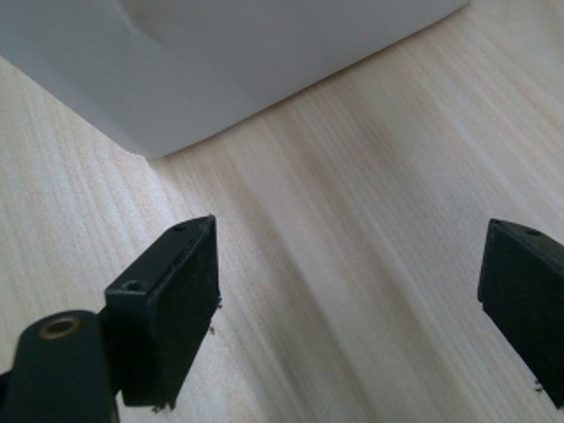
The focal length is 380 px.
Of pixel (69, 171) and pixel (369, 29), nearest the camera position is pixel (369, 29).
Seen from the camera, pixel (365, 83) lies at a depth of 15.3 cm.
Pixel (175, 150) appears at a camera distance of 14.6 cm.
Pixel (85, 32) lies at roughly 8.5 cm from the camera.
